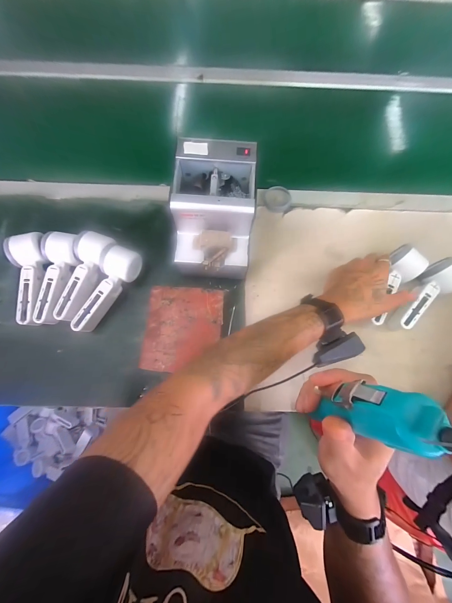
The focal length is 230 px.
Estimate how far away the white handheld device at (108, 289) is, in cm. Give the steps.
Opposite edges: (136, 251), (71, 329)
Actual span: about 18.1 cm
Span in pixels = sqrt((136 - 71)^2 + (329 - 251)^2) = 102 px
Distance from the camera = focal length * actual span / span in pixels = 230 * 18.1 / 102 = 40.8 cm
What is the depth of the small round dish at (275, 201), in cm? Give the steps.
Opposite edges: (262, 199), (291, 199)
Actual span: about 6.0 cm
Span in pixels = 291 - 262 = 29 px
Distance from the camera = focal length * actual span / span in pixels = 230 * 6.0 / 29 = 47.6 cm
